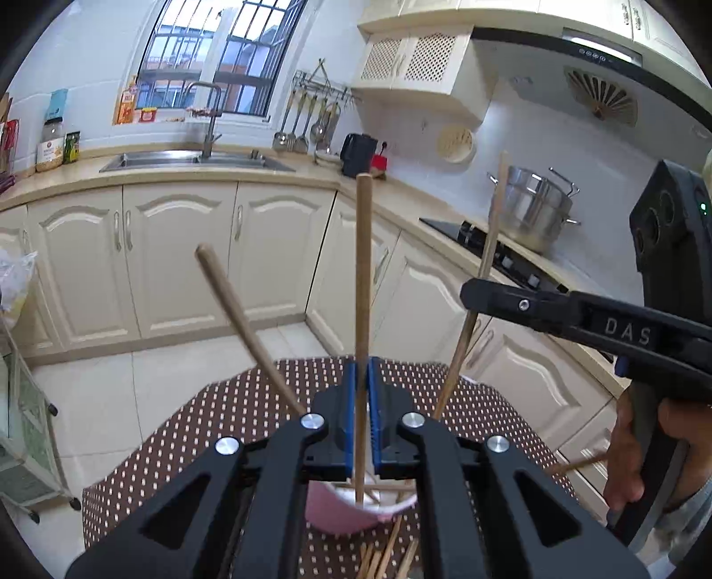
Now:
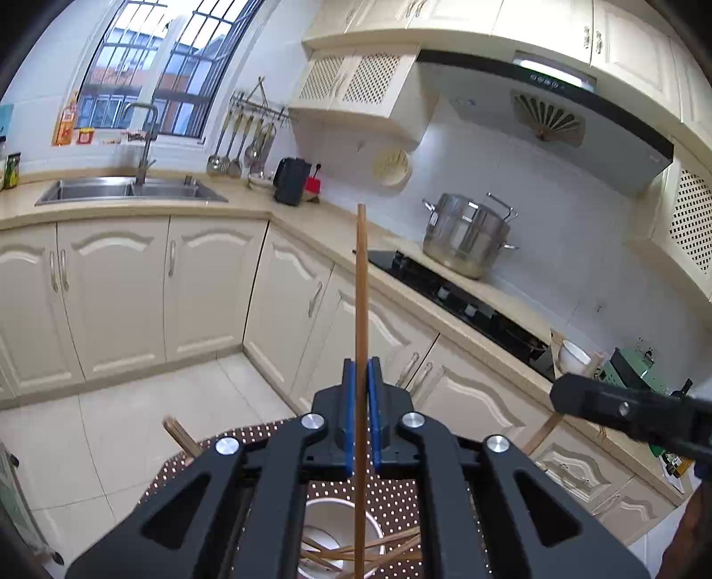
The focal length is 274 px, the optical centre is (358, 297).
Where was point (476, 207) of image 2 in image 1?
[540, 179]
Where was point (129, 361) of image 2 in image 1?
[188, 322]
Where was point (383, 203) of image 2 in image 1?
[449, 180]
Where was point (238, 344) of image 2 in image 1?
[300, 313]
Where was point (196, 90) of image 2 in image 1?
[257, 72]
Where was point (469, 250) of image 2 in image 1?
[533, 222]
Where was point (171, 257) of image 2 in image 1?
[238, 221]
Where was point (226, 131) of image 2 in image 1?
[290, 110]
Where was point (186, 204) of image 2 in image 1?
[254, 171]
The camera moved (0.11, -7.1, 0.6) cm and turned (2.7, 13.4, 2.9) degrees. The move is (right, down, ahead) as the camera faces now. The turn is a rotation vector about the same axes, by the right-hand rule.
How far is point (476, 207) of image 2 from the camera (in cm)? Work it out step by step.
In image 1: (540, 179)
Lens distortion: too large to triangulate
Depth ≈ 77.4 cm
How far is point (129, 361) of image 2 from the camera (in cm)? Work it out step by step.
In image 1: (188, 322)
Lens distortion: too large to triangulate
Depth ≈ 81.6 cm
